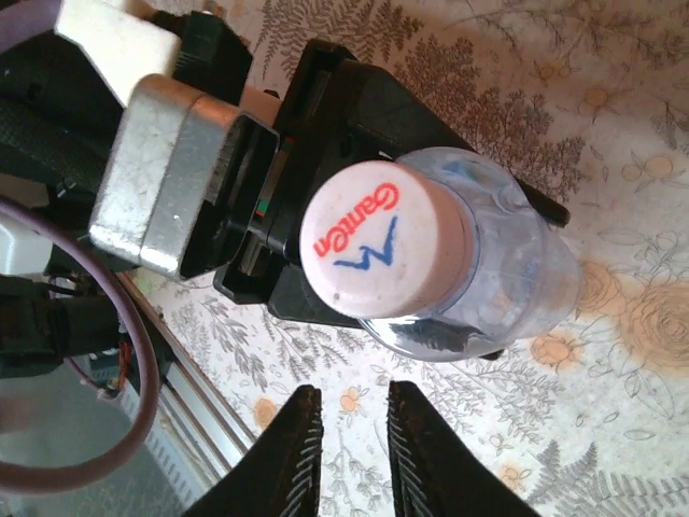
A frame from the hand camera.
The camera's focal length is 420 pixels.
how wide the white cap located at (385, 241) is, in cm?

3.5 cm

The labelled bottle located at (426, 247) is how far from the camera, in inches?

2.9 in

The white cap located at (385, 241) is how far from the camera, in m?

0.078 m

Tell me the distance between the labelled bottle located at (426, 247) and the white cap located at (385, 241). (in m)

0.008 m

